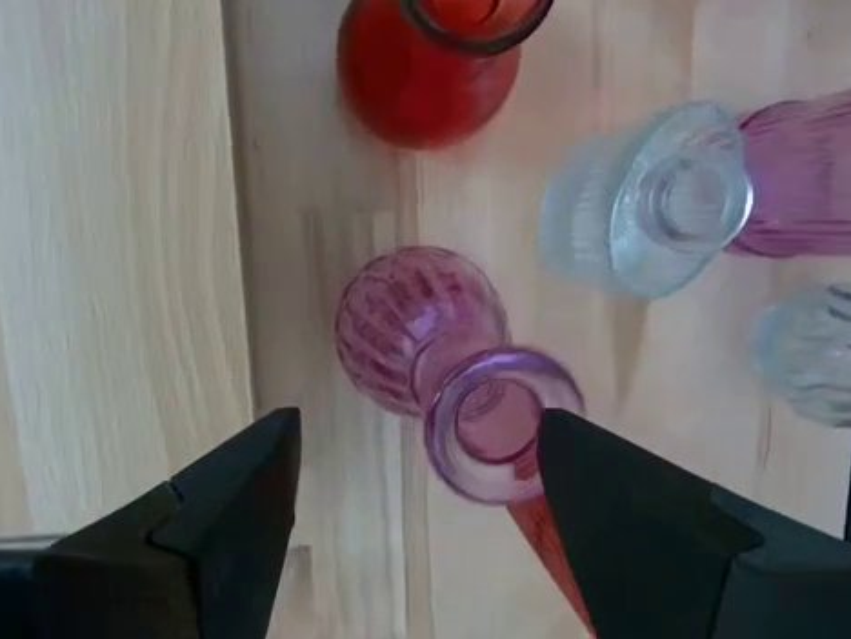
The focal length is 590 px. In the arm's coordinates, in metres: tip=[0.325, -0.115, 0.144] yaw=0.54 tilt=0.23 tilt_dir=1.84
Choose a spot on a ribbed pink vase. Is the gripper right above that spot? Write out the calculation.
Ribbed pink vase: at (850, 152)
Where the gripper would land: (385, 346)
Gap right in the picture ~ 0.148 m
Gap up in the picture ~ 0.066 m
Picture right, in the arm's axes = (cos(yaw), sin(yaw)) = (cos(0.54), sin(0.54)) = (0.858, 0.514)
Picture up, in the arm's axes = (-sin(yaw), cos(yaw)) = (-0.514, 0.858)
Move = gap right * picture right + gap up * picture up = 0.148 * (0.858, 0.514) + 0.066 * (-0.514, 0.858) = (0.093, 0.133) m
Target = tip + move = (0.325, -0.115) + (0.093, 0.133) = (0.418, 0.018) m
Distance to move = sqrt(0.093**2 + 0.133**2) = 0.162 m
Lined up (within 0.02 m)? 0.162 >= 0.02, so no
